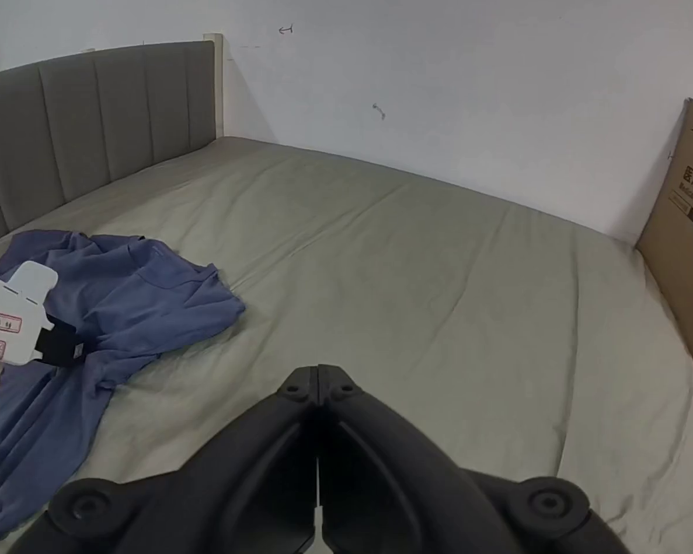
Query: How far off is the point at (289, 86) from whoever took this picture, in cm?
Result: approx. 93.8 cm
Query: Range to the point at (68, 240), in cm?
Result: approx. 47.8 cm
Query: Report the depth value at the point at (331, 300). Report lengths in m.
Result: approx. 0.488 m
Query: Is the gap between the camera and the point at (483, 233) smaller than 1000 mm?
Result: yes
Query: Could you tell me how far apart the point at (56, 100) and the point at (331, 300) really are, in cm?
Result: approx. 74.9 cm
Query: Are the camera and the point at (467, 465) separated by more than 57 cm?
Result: no
